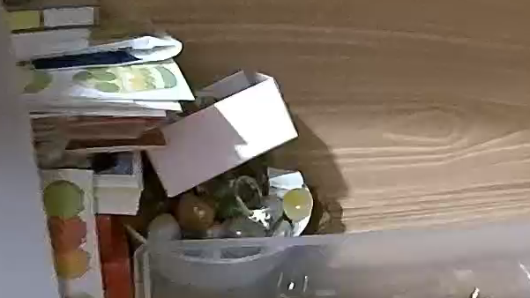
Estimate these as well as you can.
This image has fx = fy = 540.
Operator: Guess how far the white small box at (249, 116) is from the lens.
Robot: 0.260 m
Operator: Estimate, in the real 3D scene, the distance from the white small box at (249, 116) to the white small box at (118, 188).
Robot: 0.075 m
